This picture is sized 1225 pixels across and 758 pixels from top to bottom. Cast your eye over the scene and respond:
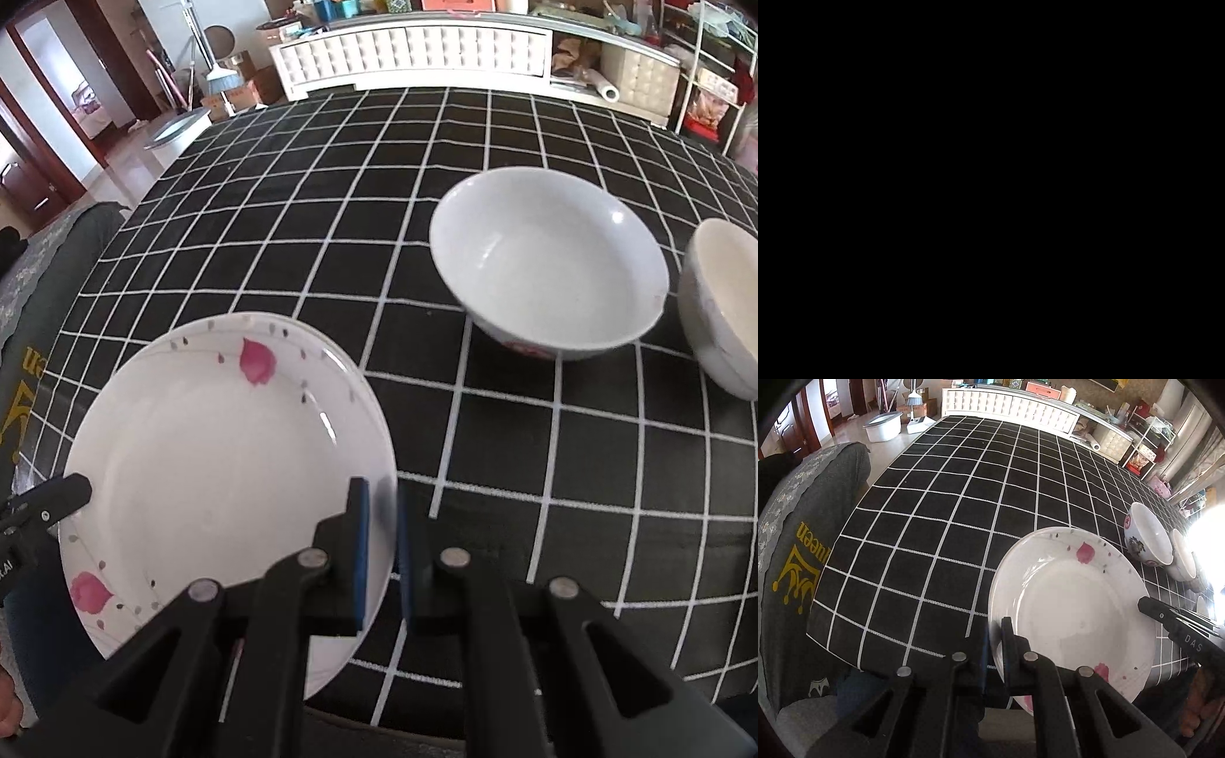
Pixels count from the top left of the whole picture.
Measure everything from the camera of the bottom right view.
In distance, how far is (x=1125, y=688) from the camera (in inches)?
4.38

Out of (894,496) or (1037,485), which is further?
(1037,485)

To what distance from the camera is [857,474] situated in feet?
1.125

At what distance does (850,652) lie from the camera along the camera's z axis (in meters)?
0.125

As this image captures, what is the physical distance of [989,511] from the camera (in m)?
0.212

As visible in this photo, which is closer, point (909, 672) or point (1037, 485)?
point (909, 672)

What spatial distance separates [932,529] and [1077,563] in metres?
0.163

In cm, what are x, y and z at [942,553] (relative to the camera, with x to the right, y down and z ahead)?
(-5.4, -2.2, 18.1)

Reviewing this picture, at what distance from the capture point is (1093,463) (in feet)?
1.091

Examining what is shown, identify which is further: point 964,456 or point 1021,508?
point 964,456

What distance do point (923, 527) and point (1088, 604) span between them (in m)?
0.199

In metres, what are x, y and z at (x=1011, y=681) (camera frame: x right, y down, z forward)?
(0.007, 0.045, 0.066)

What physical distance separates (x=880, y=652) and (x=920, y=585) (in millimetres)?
80

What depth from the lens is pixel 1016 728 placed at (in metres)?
0.126

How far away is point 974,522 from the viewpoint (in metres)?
0.202

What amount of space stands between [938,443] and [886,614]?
315 millimetres

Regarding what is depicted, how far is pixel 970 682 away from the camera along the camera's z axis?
0.064 m

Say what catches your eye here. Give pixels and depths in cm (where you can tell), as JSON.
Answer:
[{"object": "black checked tablecloth", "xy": [962, 510], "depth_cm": 20.6}, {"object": "grey covered chair", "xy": [801, 539]}]
